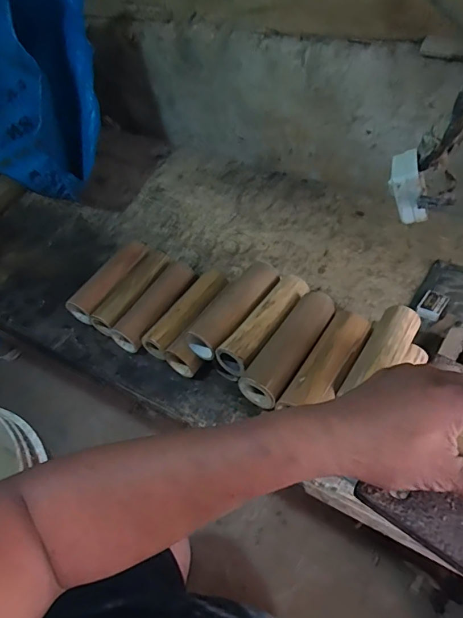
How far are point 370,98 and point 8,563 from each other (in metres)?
0.925

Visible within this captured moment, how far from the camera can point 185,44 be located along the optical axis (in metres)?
0.998

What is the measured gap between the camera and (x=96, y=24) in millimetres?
1010

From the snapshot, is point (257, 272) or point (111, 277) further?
point (111, 277)

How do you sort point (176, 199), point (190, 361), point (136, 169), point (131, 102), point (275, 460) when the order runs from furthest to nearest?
point (131, 102), point (136, 169), point (176, 199), point (190, 361), point (275, 460)

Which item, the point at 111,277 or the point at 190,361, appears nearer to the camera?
the point at 190,361

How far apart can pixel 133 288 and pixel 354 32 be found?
2.207ft

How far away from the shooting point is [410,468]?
0.267 m

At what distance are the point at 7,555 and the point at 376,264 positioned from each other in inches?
28.93

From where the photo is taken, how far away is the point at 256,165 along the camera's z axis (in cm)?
108.1

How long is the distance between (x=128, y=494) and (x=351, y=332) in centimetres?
37.6

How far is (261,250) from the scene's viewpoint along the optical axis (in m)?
0.859

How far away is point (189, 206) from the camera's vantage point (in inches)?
38.29

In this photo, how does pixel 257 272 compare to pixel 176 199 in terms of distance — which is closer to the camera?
pixel 257 272

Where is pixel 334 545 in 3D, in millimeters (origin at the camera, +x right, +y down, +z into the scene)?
(235, 539, 956)

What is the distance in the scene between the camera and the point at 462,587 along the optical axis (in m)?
0.823

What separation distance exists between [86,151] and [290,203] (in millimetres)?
456

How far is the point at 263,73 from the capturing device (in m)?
0.929

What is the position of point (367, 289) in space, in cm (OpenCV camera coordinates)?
(24.9, -3.5, 76.9)

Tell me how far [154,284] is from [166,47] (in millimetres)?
645

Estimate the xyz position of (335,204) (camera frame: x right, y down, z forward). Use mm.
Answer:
(236, -238, 952)

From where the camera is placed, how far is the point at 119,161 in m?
1.081

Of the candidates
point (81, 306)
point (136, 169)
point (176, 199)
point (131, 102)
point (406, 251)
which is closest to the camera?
point (81, 306)
